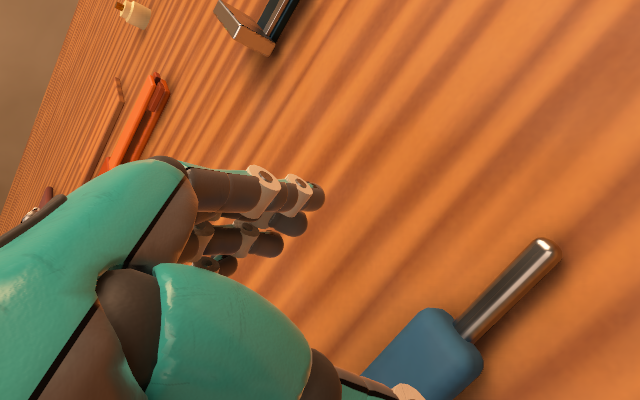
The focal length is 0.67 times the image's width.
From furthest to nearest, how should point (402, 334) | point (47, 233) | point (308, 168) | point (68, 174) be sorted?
point (68, 174), point (308, 168), point (402, 334), point (47, 233)

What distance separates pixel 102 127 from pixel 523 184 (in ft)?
1.743

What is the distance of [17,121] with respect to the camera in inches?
73.05

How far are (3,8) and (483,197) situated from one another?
203.2 centimetres

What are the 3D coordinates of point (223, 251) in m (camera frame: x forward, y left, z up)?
(0.131, 0.029, -0.016)

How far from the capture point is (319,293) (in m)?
0.189

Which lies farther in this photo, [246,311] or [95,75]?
[95,75]

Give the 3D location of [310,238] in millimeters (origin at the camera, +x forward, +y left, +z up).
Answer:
(202, 4, -18)

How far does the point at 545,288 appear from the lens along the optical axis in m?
0.121

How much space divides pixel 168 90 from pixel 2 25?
5.641ft

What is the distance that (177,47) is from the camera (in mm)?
413

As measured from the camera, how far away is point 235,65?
30.7 cm

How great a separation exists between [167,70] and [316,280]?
12.43 inches

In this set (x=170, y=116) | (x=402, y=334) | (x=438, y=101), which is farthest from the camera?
(x=170, y=116)

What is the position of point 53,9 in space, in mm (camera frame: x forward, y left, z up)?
(1664, 1027, 734)

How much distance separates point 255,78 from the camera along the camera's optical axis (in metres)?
0.280

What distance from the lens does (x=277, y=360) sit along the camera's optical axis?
6.1 centimetres

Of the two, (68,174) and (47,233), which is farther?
(68,174)

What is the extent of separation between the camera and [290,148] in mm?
232

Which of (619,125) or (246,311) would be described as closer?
(246,311)

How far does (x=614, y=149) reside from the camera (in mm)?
116

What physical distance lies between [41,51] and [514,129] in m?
2.065

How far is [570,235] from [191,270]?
0.105 metres
